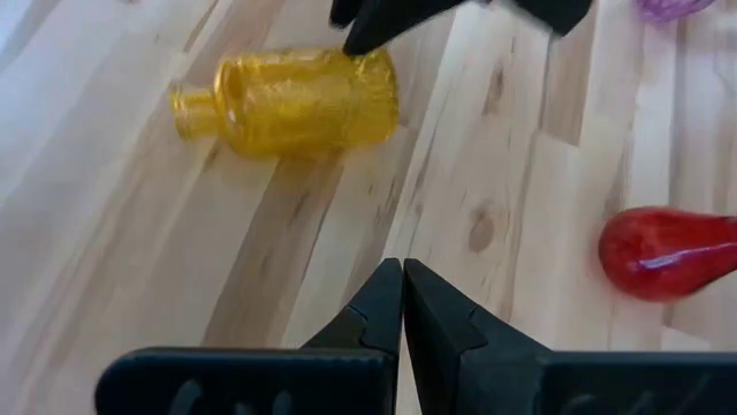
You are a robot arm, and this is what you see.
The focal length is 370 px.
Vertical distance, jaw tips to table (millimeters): 139
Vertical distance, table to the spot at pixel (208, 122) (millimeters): 36
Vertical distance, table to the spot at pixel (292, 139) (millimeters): 37
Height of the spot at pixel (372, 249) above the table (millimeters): 0
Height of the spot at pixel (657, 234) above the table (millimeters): 47
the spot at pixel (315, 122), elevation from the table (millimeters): 45
